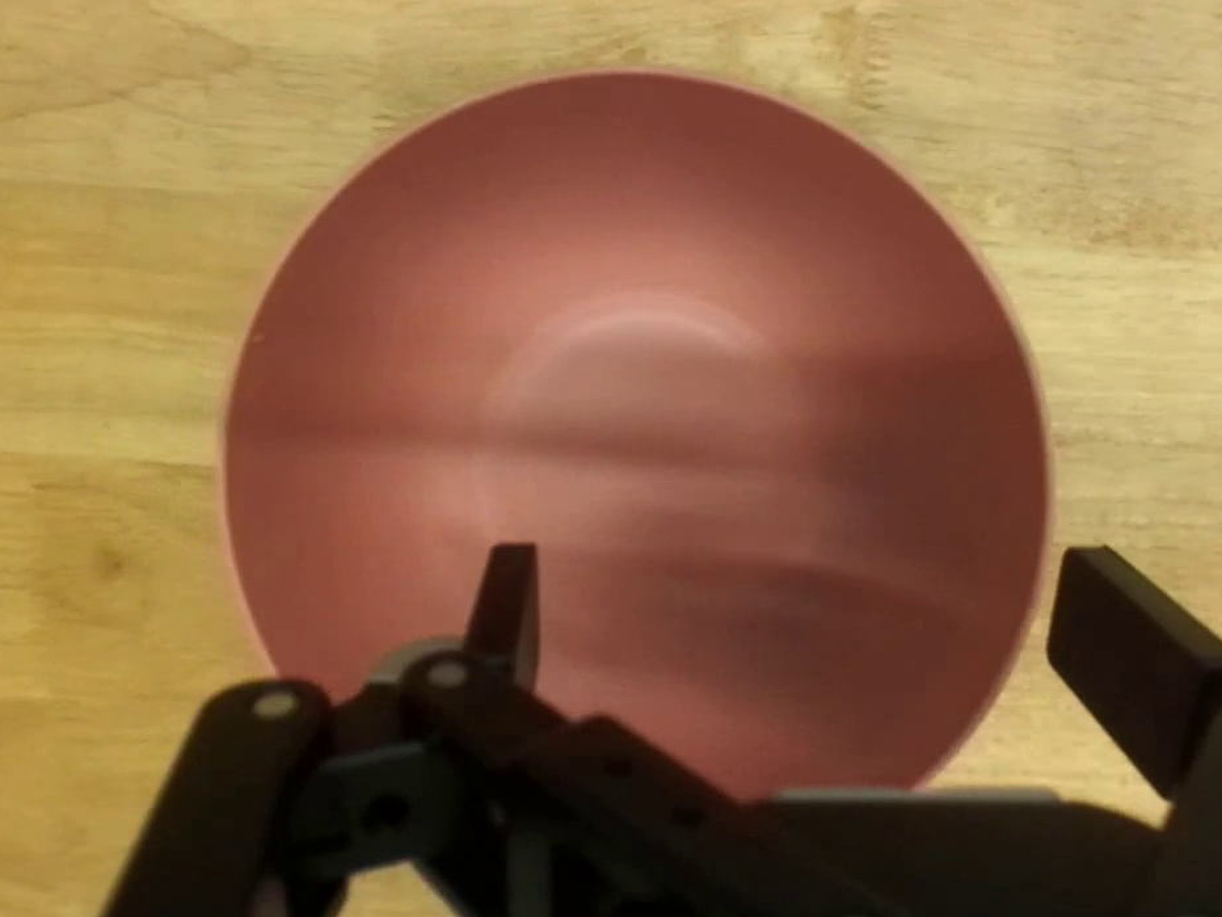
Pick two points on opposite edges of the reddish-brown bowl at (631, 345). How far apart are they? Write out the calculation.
Actual size ~ 16.6 cm
Opposite edges: (254, 322), (1047, 516)
Size in the image = sqrt((1047 - 254)**2 + (516 - 322)**2) = 816 px
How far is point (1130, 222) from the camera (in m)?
0.257
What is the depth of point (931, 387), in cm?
22.3
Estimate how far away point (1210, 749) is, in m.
0.094
